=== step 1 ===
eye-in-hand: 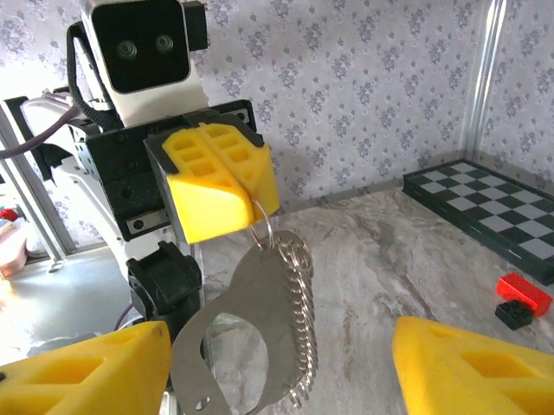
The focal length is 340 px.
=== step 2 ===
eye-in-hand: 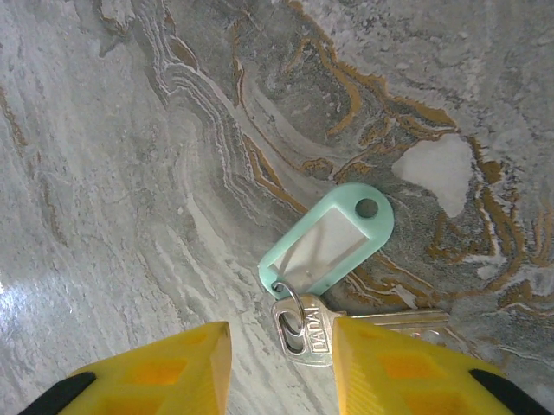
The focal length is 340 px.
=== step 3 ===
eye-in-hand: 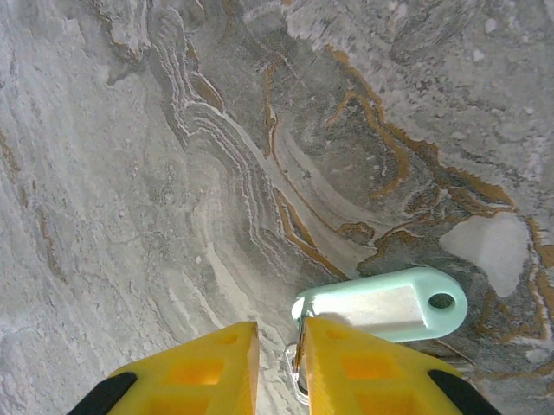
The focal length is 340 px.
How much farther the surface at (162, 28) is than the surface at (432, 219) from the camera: 2cm.
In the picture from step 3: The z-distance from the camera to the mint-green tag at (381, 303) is 9cm.
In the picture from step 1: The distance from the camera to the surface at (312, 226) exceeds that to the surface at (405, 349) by 64cm.
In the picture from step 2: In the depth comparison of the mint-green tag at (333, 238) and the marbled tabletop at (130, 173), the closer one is the mint-green tag.
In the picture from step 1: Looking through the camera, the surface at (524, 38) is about 70cm away.
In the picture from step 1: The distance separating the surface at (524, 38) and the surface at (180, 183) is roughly 86cm.
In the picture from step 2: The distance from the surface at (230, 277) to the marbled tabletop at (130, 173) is 6cm.
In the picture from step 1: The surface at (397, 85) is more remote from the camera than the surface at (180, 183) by 62cm.
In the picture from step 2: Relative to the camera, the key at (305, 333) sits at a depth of 11cm.
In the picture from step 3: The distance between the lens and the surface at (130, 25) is 12cm.
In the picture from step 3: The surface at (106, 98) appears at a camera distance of 13cm.
